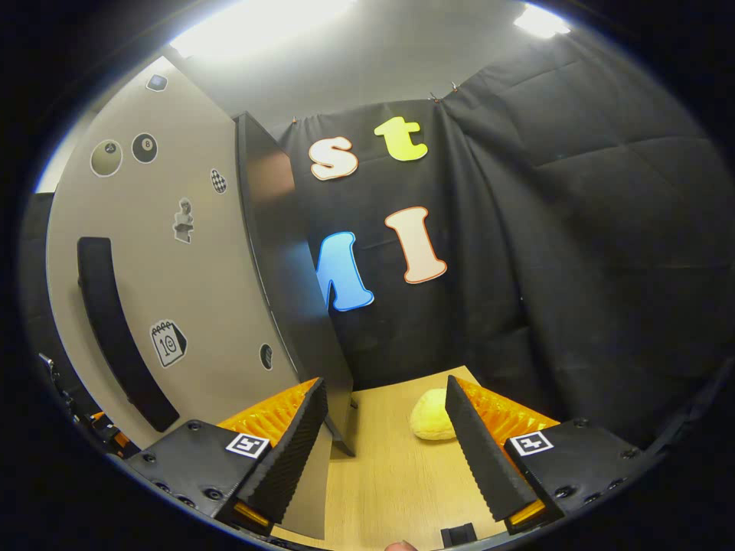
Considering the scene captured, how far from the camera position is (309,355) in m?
0.446

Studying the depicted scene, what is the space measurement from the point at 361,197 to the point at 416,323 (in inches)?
22.92

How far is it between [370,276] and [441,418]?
0.605 metres

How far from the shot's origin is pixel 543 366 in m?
0.643

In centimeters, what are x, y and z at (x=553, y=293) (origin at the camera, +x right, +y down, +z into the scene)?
(57.5, 6.0, 60.3)

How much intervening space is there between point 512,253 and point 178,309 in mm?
888

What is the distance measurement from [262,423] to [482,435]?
0.095m

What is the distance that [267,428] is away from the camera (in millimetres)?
80

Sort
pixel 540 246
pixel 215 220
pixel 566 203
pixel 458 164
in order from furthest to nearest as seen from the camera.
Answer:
pixel 458 164
pixel 540 246
pixel 566 203
pixel 215 220

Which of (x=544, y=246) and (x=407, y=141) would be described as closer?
(x=544, y=246)

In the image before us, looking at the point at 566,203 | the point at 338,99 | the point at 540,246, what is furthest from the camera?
the point at 338,99

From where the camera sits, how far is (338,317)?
88.2cm

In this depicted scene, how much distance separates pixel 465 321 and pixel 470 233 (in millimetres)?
377

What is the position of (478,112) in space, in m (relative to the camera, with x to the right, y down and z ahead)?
(0.426, -0.750, 0.697)

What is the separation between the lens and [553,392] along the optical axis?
0.584m

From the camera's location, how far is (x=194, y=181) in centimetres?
23.6

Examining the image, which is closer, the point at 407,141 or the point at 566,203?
the point at 566,203

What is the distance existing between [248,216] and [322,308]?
1.224ft

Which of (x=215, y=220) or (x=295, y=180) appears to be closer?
(x=215, y=220)

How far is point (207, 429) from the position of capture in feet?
0.204

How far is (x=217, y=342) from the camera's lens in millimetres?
227

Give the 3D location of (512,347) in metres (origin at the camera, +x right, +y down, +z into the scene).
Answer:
(0.530, 0.302, 0.753)

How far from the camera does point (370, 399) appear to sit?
2.320ft
